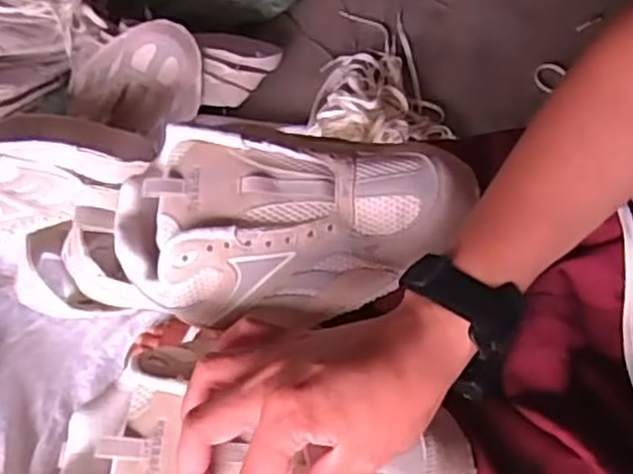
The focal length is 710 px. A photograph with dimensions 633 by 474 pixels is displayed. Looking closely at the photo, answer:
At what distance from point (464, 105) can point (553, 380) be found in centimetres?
72.7

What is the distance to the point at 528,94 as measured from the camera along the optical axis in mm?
1077

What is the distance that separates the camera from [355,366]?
1.163 ft

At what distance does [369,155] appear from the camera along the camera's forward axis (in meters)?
0.480

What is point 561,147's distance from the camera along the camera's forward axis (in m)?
0.358

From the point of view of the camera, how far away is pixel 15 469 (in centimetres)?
95.6

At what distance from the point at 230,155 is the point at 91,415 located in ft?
0.591

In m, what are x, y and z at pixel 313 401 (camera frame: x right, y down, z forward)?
(0.001, 0.079, 0.347)

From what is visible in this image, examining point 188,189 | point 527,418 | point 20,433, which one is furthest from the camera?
point 20,433

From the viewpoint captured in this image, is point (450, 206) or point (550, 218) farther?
point (450, 206)

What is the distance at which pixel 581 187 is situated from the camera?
0.362 m

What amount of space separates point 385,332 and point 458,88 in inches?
32.14

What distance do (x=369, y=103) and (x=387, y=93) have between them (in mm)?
47

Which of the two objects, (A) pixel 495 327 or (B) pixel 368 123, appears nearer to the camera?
(A) pixel 495 327

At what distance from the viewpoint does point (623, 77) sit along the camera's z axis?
1.153ft

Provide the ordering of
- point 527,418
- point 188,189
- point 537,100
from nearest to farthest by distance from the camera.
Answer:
point 527,418 → point 188,189 → point 537,100

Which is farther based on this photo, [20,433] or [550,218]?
[20,433]

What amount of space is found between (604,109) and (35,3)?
3.035 feet

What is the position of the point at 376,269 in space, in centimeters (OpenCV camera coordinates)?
(4.2, 2.1, 47.2)

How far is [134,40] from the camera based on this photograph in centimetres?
101.9

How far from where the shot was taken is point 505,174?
376mm

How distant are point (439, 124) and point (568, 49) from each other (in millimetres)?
252

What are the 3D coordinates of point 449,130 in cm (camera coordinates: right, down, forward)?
(20.3, -16.1, 105.4)
